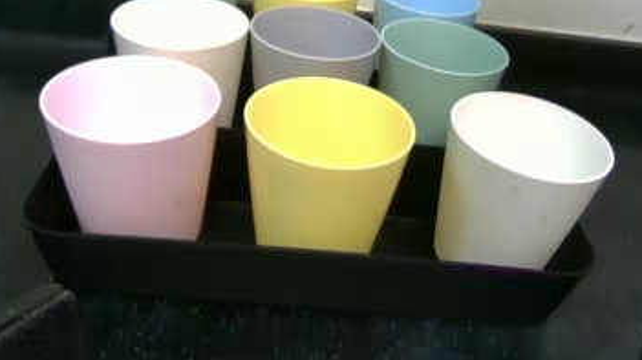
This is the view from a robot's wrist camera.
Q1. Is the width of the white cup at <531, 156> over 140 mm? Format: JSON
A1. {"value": false}

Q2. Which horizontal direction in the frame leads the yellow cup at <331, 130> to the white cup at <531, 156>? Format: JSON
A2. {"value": "right"}

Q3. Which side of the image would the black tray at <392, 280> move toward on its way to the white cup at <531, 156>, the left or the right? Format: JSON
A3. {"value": "right"}

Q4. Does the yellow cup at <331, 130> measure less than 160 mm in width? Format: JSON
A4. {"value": true}

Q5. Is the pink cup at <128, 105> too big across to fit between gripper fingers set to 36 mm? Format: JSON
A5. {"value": true}

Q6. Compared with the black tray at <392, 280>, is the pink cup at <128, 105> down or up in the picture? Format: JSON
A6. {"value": "up"}

